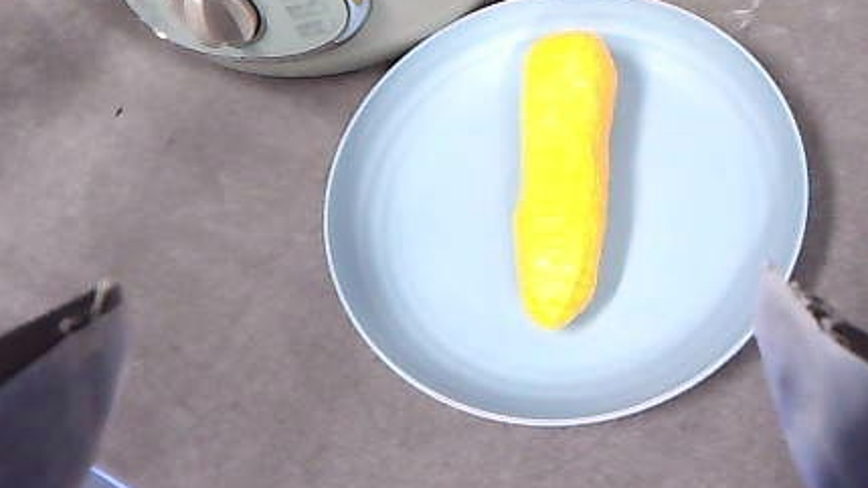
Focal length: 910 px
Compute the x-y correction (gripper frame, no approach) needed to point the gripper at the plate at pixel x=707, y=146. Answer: Right by 0.110 m, down by 0.075 m.
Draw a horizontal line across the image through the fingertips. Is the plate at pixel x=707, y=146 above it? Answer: Yes.
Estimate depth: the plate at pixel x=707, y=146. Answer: 0.391 m.
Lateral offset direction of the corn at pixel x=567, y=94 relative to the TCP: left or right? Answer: Right.
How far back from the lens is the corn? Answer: 0.383 m.
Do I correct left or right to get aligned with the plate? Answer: Right.
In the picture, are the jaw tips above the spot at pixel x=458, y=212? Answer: No.
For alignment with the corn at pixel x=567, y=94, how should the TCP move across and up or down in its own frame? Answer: Right by 0.050 m, down by 0.051 m.
